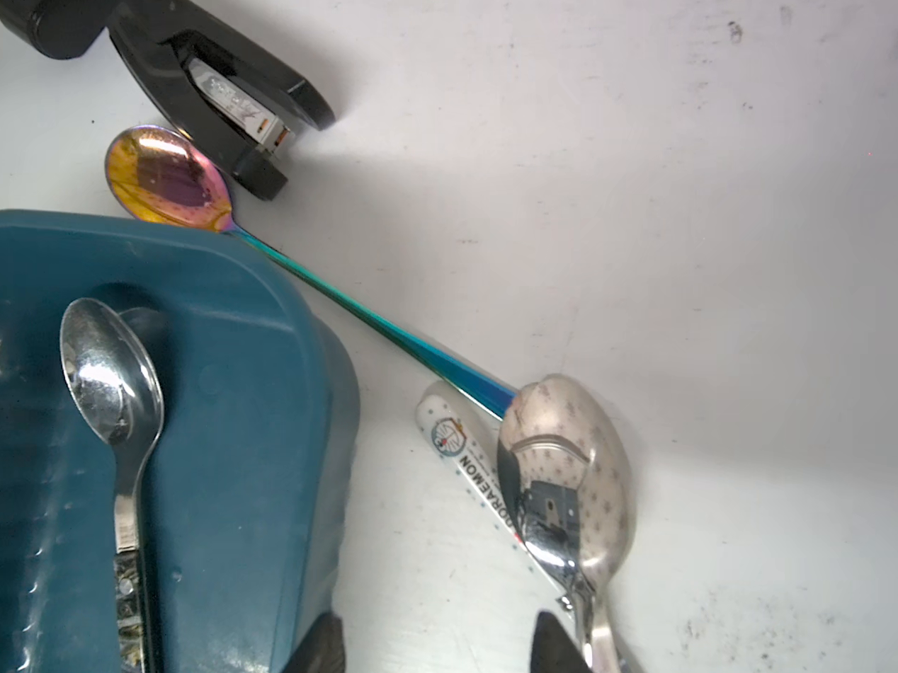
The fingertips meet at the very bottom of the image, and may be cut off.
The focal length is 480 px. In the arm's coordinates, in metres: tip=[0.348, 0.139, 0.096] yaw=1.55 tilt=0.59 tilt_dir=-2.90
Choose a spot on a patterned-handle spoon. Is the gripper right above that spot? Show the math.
Patterned-handle spoon: pixel (118, 402)
Going straight down, the gripper lands at: (464, 537)
Gap right in the image ≈ -0.141 m
Gap up in the image ≈ 0.047 m
Image right, in the arm's axes = (cos(yaw), sin(yaw)) = (cos(1.55), sin(1.55)) = (0.021, 1.000)
Image up, in the arm's axes = (-sin(yaw), cos(yaw)) = (-1.000, 0.021)
Move = gap right × image right + gap up × image up = -0.141 × (0.021, 1.000) + 0.047 × (-1.000, 0.021) = (-0.050, -0.140) m
Goal = tip + move = (0.348, 0.139) + (-0.050, -0.140) = (0.298, -0.001) m
Length of the move = √((-0.050)² + (-0.140)²) = 0.149 m
Lined up (within 0.02 m)? 0.149 ≥ 0.02, so no
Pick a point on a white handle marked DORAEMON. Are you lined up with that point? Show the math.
White handle marked DORAEMON: pixel (468, 461)
Going straight down, the gripper lands at: (464, 537)
Gap right in the image ≈ 0.002 m
Gap up in the image ≈ 0.027 m
Image right, in the arm's axes = (cos(yaw), sin(yaw)) = (cos(1.55), sin(1.55)) = (0.021, 1.000)
Image up, in the arm's axes = (-sin(yaw), cos(yaw)) = (-1.000, 0.021)
Move = gap right × image right + gap up × image up = 0.002 × (0.021, 1.000) + 0.027 × (-1.000, 0.021) = (-0.027, 0.003) m
Goal = tip + move = (0.348, 0.139) + (-0.027, 0.003) = (0.321, 0.142) m
Length of the move = √((-0.027)² + 0.003²) = 0.027 m
Lined up (within 0.02 m)? 0.027 ≥ 0.02, so no
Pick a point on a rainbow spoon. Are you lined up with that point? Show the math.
Rainbow spoon: pixel (168, 177)
Going straight down, the gripper lands at: (464, 537)
Gap right in the image ≈ -0.123 m
Gap up in the image ≈ 0.136 m
Image right, in the arm's axes = (cos(yaw), sin(yaw)) = (cos(1.55), sin(1.55)) = (0.021, 1.000)
Image up, in the arm's axes = (-sin(yaw), cos(yaw)) = (-1.000, 0.021)
Move = gap right × image right + gap up × image up = -0.123 × (0.021, 1.000) + 0.136 × (-1.000, 0.021) = (-0.139, -0.120) m
Goal = tip + move = (0.348, 0.139) + (-0.139, -0.120) = (0.209, 0.019) m
Length of the move = √((-0.139)² + (-0.120)²) = 0.184 m
Lined up (within 0.02 m)? 0.184 ≥ 0.02, so no
